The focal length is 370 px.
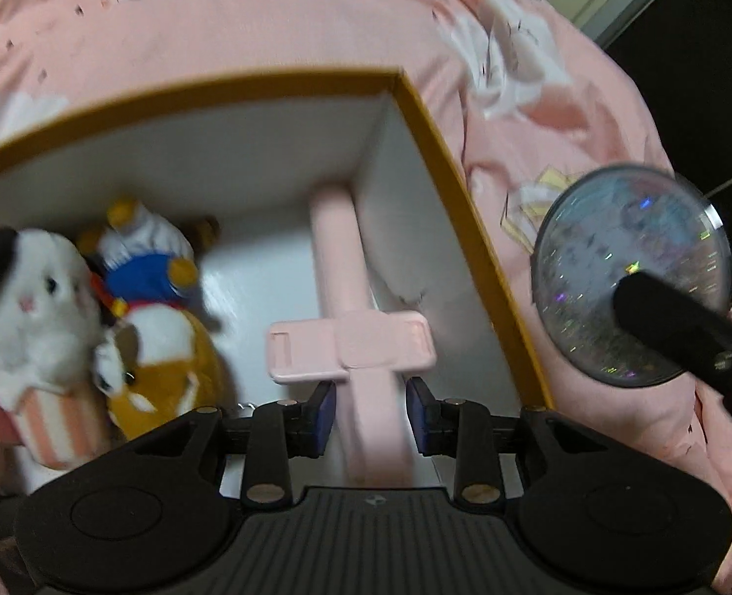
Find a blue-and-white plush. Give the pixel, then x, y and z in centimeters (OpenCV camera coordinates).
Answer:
(142, 261), at (-10.3, -1.6, 14.6)

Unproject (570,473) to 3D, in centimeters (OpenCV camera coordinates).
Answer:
(4.1, 3.5, 5.9)

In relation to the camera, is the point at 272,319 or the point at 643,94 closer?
the point at 272,319

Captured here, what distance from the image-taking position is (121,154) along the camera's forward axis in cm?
11.9

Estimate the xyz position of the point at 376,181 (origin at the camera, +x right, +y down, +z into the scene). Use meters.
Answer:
(0.005, -0.061, 0.188)

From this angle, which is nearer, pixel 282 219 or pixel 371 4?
pixel 282 219

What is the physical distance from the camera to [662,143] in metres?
1.175

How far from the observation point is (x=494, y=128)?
24.0 cm

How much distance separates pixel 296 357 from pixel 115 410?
3.44 inches

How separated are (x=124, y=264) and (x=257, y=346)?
86mm

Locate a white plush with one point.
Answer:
[34, 296]

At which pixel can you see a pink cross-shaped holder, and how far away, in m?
(358, 335), 0.140 m

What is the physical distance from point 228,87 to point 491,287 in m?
0.124

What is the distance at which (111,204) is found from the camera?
143 millimetres

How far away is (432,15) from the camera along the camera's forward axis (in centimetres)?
26.7

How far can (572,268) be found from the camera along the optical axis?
0.336 feet

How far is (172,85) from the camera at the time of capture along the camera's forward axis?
10.3cm

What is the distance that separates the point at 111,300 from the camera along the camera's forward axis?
14.1 centimetres

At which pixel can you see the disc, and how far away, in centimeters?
[619, 256], 9.0 centimeters

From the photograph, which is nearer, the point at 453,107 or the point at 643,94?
the point at 453,107
